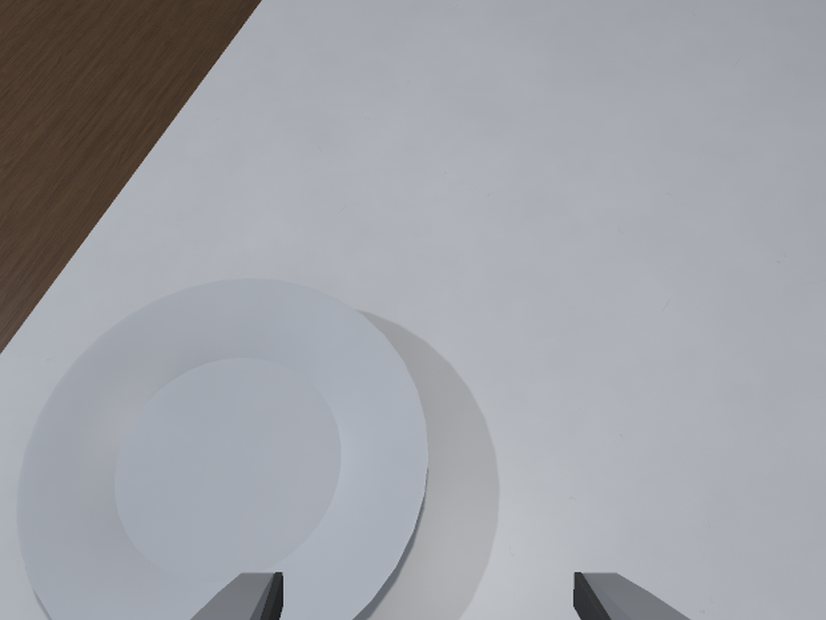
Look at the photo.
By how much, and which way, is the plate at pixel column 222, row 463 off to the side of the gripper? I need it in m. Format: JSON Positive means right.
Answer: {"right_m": -0.093}
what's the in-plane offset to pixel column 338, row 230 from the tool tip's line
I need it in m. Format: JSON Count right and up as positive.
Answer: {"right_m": -0.036, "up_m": 0.084}
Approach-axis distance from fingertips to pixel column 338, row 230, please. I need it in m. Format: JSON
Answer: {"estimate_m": 0.314}
